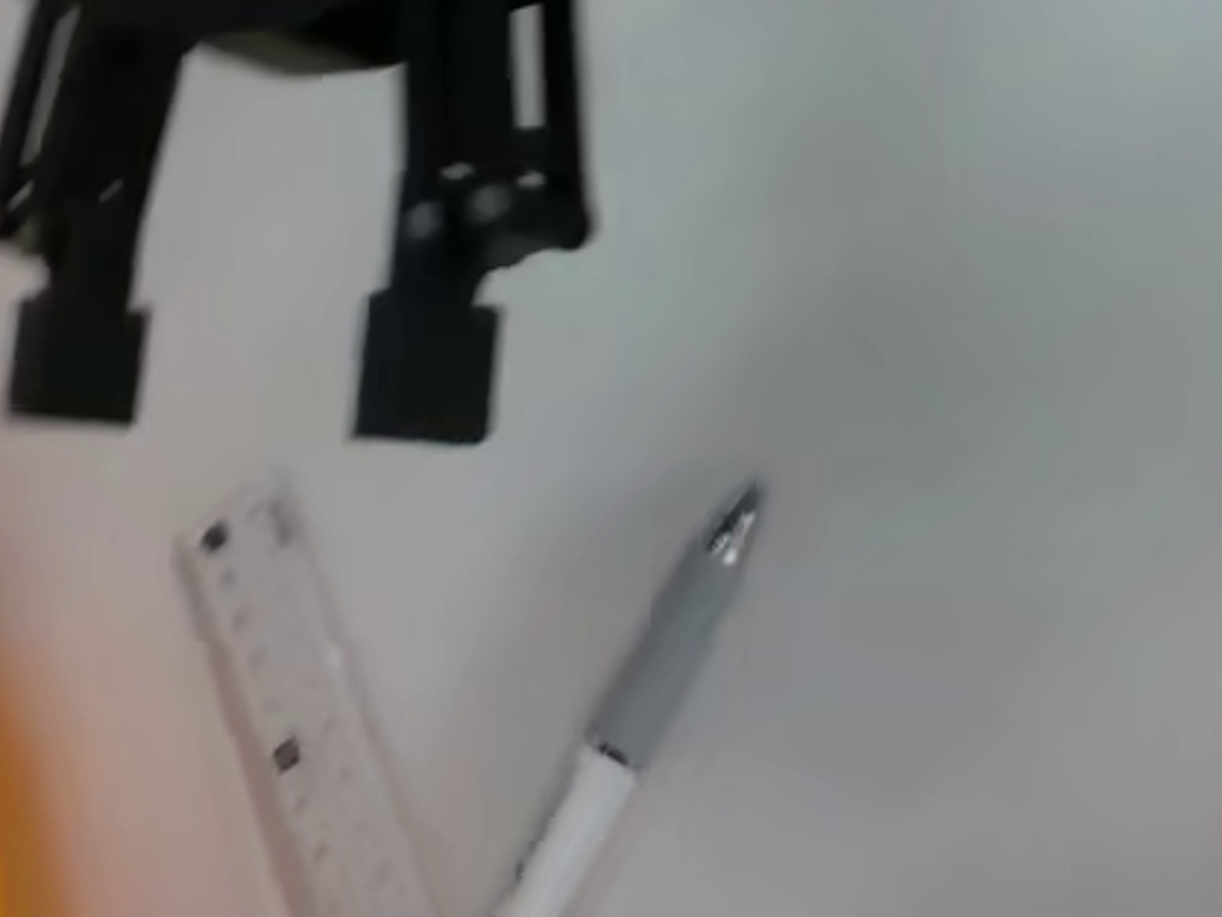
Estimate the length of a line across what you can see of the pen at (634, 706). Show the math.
Real span ~ 1.3 cm
Edges: (607, 692), (669, 724)
Apparent span = sqrt((669 - 607)**2 + (724 - 692)**2) = 70 px
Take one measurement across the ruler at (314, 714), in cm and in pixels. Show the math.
Real span ~ 2.7 cm
Edges: (236, 741), (361, 699)
Apparent span = sqrt((361 - 236)**2 + (741 - 699)**2) = 132 px
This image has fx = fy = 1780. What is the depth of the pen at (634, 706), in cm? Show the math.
Distance = focal length * real span / apparent span = 1780 * 1.3 / 70 = 33.1 cm
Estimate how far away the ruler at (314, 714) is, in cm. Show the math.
Distance = focal length * real span / apparent span = 1780 * 2.7 / 132 = 36.4 cm
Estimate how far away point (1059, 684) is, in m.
0.308
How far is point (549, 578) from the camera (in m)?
0.346
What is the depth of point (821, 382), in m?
0.341
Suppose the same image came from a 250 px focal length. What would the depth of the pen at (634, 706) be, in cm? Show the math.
Distance = focal length * real span / apparent span = 250 * 1.3 / 70 = 4.6 cm
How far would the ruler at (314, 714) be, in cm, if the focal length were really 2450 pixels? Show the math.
Distance = focal length * real span / apparent span = 2450 * 2.7 / 132 = 50.1 cm
